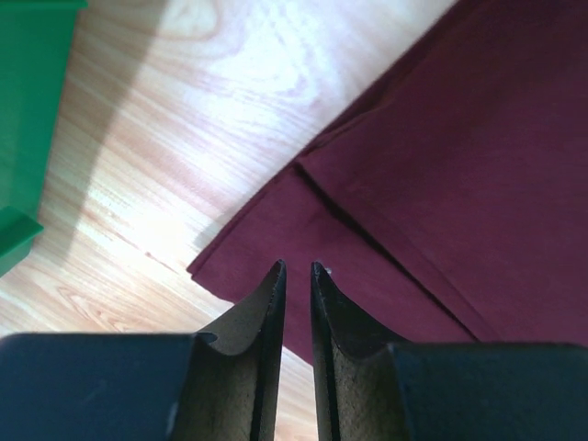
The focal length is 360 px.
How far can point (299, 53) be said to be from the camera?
4.93 inches

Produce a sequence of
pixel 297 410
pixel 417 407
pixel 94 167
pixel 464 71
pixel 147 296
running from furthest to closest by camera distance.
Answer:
pixel 297 410 > pixel 147 296 > pixel 94 167 > pixel 464 71 > pixel 417 407

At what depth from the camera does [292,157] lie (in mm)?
147

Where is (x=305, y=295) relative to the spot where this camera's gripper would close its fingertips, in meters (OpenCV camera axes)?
(0.004, 0.016, 0.034)

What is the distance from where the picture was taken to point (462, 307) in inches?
6.41

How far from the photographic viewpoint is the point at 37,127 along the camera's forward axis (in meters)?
0.15

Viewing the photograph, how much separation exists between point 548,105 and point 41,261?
27.8 centimetres

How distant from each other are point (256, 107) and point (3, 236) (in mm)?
142

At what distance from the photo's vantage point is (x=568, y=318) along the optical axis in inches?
6.04

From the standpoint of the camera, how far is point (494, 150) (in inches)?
4.87

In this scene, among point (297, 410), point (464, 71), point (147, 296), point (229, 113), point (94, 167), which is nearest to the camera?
point (464, 71)

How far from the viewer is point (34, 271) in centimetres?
23.6

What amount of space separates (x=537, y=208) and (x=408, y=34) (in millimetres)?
79

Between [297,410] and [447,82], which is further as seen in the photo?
[297,410]

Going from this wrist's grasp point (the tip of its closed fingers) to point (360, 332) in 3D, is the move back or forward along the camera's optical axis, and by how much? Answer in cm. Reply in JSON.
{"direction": "back", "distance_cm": 7.0}

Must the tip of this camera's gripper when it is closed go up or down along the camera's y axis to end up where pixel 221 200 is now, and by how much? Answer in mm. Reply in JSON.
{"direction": "up", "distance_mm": 31}

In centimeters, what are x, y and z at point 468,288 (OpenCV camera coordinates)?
(7.4, 2.9, 15.7)

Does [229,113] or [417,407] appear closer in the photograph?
[417,407]

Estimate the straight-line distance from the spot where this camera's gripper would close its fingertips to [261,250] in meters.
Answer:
0.03

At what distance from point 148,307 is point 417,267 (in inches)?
6.60

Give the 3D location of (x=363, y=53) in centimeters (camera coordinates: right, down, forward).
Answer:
(2.1, -5.7, 12.0)

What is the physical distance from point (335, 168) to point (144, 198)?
0.10m

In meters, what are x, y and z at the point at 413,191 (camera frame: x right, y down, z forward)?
(0.044, -0.012, 0.139)

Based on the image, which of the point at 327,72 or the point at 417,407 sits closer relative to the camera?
the point at 417,407

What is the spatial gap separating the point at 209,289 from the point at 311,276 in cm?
8.5

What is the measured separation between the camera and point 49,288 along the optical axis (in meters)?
0.24

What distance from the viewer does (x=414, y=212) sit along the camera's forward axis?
0.14 meters
